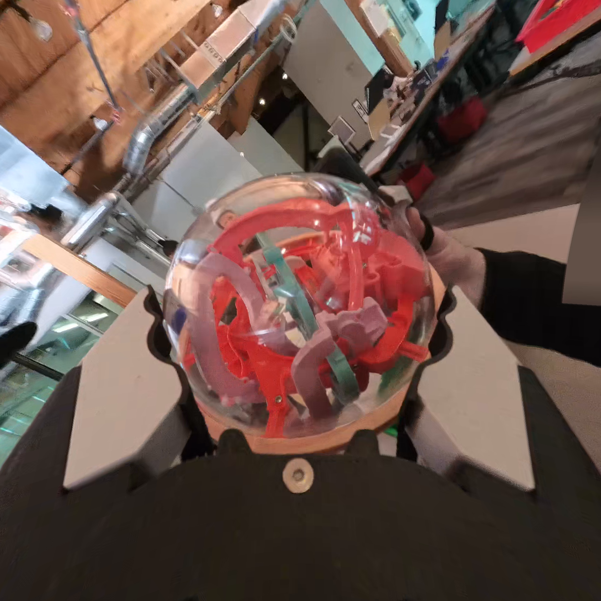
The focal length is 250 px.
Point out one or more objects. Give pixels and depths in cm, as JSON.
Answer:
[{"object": "maze ball", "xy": [299, 309], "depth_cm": 10.9}, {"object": "black sleeve", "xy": [520, 309], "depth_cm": 28.0}]

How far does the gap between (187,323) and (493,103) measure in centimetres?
437.9

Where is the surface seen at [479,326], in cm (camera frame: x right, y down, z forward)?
(6.6, 0.9, 9.3)

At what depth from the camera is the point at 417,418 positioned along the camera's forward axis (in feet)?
0.217

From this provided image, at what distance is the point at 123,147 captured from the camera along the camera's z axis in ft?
11.723

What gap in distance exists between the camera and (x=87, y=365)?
0.255ft

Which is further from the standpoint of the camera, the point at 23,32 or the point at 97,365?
the point at 23,32

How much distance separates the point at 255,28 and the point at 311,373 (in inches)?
180.70

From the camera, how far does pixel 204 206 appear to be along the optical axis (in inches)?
181.50

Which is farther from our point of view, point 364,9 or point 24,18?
point 364,9

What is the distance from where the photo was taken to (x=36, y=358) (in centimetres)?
347.1

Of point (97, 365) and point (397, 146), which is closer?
point (97, 365)

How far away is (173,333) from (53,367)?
511.2 centimetres

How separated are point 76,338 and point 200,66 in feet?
13.397

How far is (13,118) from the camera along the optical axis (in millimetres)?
2224

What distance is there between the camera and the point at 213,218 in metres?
0.130

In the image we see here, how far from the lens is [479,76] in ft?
10.621

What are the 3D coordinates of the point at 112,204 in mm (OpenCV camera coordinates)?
(-2017, -1028, 2702)
